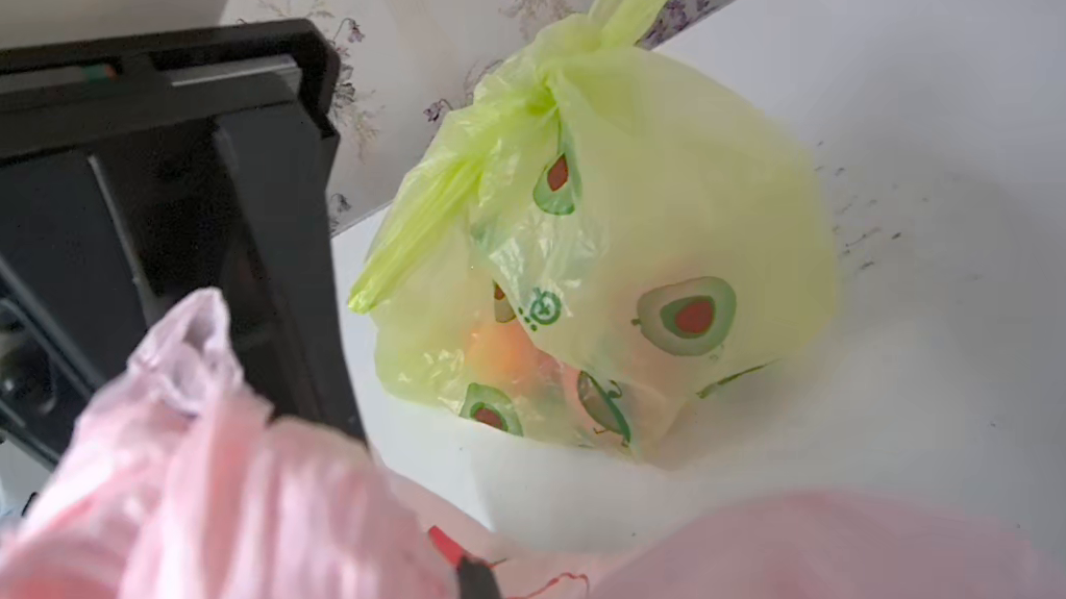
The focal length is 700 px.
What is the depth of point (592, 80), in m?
0.360
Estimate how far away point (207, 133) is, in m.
0.128
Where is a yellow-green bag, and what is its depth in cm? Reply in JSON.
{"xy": [601, 256], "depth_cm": 33.9}
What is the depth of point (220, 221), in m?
0.125
